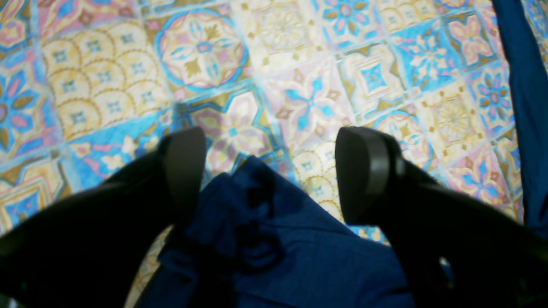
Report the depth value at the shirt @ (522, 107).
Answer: 0.330 meters.
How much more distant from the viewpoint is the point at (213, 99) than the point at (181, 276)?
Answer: 0.030 meters.
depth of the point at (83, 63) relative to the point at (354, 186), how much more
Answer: 0.122 meters.
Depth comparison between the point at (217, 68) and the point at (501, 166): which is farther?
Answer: The point at (501, 166).
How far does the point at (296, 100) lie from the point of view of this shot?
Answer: 0.251 meters.
